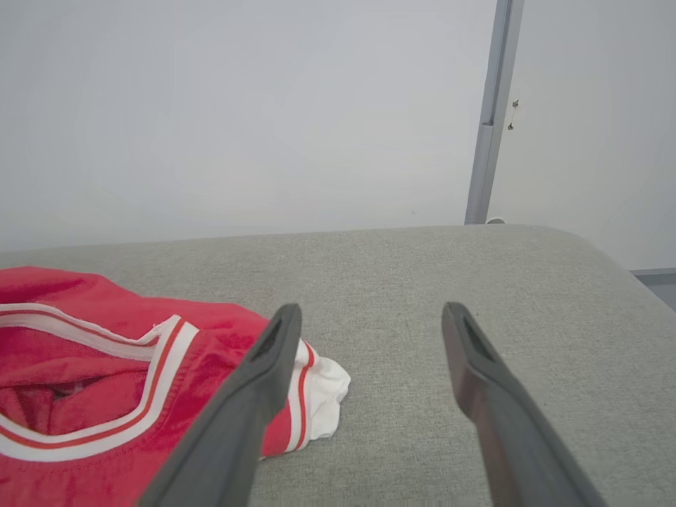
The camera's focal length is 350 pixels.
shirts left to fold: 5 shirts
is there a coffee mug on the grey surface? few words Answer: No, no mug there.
Out of the grey upright post at 493,113 and the spot at 485,364, which one is the farther away? Answer in a sentence. Answer: Looking at the grey upright post at 493,113 and the spot at 485,364, the one further back is the grey upright post at 493,113.
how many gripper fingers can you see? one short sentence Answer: There are two gripper fingers in view.
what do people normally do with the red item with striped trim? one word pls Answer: Wear
Is the spot at 351,35 nearer the camera than the spot at 200,359, or is it the reverse? Answer in a sentence. Answer: Of the spot at 200,359 and the spot at 351,35, the one nearer the lens is the spot at 200,359.
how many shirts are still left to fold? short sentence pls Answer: There are 5 shirts left to fold.
Tell me the distance from the camera to the spot at 636,439. Answer in a sentence. Answer: The spot at 636,439 lies at roughly 20.6 centimetres from the camera.
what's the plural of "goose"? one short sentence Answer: The plural of "goose" is "geese".
